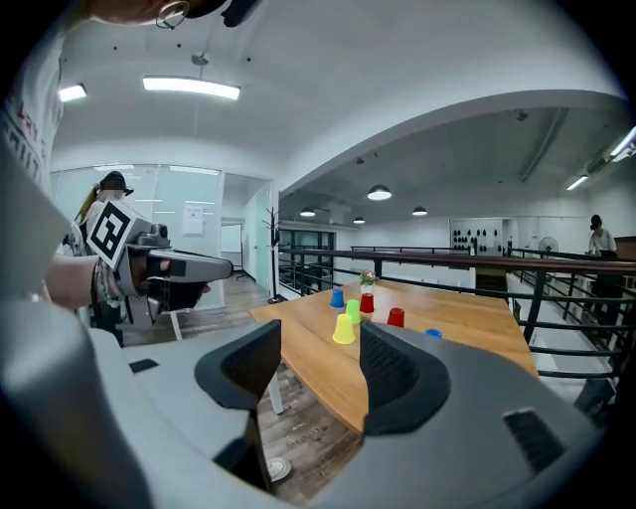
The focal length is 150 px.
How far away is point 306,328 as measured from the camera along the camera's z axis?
0.508 meters

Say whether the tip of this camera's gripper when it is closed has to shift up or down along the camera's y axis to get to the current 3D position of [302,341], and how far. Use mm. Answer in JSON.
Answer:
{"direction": "down", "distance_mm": 230}

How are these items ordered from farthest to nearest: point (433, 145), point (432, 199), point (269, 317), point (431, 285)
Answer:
point (432, 199) > point (433, 145) > point (431, 285) > point (269, 317)

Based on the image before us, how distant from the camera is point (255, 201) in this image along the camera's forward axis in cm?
353.5

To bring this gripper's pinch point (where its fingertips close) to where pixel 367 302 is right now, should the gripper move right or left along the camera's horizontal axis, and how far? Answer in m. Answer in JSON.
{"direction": "right", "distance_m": 0.215}

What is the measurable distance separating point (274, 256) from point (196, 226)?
142.1 cm

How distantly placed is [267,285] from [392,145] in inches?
155.50

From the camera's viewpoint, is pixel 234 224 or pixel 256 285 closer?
pixel 256 285

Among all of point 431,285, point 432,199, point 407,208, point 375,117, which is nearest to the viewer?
point 431,285

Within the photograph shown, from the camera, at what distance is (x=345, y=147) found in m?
1.459

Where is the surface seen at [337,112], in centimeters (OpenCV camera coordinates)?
(23.8, -179.0, 152.8)

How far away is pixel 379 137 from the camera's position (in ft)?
3.845

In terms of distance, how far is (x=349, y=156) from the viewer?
61.26 inches

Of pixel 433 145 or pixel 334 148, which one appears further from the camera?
pixel 433 145

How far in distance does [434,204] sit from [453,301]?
534.3 cm

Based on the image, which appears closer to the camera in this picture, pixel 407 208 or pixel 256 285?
pixel 256 285

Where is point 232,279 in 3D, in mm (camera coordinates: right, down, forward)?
(-2536, 822, 4015)

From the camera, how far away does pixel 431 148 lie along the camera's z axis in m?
2.460

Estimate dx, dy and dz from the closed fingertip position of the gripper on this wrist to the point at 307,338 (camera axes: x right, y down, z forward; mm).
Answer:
(-30, 229, 343)

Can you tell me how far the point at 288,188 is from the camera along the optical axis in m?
2.592

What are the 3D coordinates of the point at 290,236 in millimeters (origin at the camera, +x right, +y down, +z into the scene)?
(-1122, -621, 5909)

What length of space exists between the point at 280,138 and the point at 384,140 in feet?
7.618

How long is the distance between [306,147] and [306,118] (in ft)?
2.067

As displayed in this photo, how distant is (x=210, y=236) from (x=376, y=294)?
2501mm

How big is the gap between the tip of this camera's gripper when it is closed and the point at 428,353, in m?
0.081

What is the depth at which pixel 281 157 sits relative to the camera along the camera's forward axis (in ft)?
8.928

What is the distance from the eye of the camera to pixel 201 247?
204.5 centimetres
